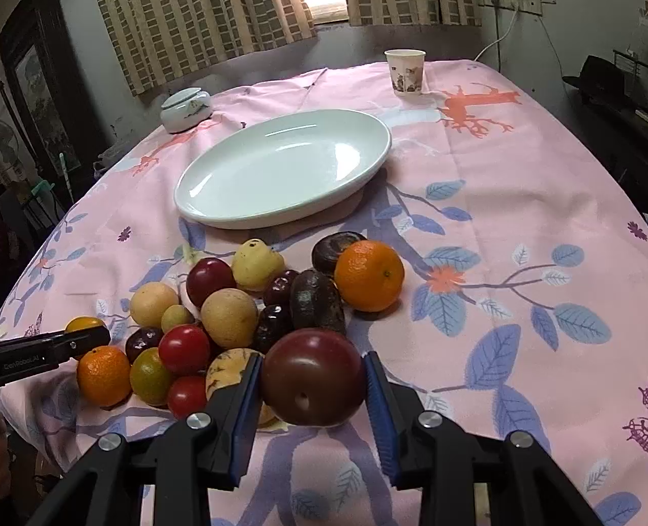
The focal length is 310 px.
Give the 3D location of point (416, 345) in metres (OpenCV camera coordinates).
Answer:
(0.057, 0.050, 0.181)

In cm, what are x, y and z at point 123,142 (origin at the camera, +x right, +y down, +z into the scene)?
(-83.0, -52.0, 104.4)

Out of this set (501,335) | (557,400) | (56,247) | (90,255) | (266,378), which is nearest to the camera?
(266,378)

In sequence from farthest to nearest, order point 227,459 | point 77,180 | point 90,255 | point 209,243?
point 77,180 > point 90,255 > point 209,243 > point 227,459

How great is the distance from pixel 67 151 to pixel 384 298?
196.2 cm

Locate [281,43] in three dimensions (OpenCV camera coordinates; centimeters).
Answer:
(-15.5, -84.0, 97.0)

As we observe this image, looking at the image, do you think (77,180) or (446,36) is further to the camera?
(77,180)

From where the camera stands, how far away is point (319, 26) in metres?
0.985

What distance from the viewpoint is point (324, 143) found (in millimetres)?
391

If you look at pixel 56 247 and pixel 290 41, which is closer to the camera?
pixel 56 247

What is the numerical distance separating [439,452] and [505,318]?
5.66 inches

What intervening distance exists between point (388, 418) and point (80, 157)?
1990mm

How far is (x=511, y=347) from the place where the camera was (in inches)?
6.28

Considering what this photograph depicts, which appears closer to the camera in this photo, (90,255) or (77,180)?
(90,255)

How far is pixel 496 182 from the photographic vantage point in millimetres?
263

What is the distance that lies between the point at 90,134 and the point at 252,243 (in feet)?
6.069

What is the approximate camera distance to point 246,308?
192 mm

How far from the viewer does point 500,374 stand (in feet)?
0.491

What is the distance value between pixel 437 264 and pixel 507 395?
0.110 metres

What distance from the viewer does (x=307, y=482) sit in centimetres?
12.0

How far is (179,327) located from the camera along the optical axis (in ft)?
0.566

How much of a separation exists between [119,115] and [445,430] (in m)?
1.949

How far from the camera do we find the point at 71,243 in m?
0.400
